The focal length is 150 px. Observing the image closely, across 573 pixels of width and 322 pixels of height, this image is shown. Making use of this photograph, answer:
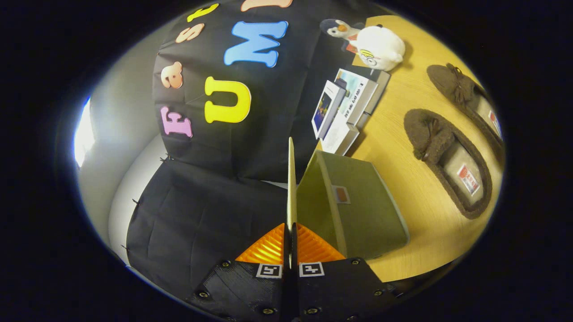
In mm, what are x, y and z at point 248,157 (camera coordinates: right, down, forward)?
(-297, -77, 999)

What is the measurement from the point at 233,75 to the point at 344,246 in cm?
90.0

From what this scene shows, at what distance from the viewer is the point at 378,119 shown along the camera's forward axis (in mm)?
338

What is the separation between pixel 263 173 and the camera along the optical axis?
1109 millimetres

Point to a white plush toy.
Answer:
(379, 46)

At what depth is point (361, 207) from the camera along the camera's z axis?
0.716 feet

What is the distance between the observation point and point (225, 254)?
626 millimetres

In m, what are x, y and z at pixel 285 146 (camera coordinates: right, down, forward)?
(-0.033, -0.148, 0.927)

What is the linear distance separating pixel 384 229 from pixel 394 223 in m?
0.037

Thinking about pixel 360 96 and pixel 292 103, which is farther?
pixel 292 103

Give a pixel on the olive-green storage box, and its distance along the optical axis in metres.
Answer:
[358,209], 0.213 metres

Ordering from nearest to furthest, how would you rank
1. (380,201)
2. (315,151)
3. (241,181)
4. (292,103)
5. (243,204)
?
1. (380,201)
2. (315,151)
3. (292,103)
4. (243,204)
5. (241,181)

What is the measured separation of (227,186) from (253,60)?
945 millimetres

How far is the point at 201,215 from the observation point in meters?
0.762

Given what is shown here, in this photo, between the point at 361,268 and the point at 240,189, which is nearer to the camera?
the point at 361,268

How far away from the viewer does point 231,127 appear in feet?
2.749

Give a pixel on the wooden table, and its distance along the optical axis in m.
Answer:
[403, 147], 0.255 m

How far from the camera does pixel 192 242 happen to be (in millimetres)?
604

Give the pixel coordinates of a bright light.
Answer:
(83, 134)

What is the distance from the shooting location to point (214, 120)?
80.2 centimetres

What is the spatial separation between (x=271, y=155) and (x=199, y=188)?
594 mm

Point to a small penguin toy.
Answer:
(336, 29)
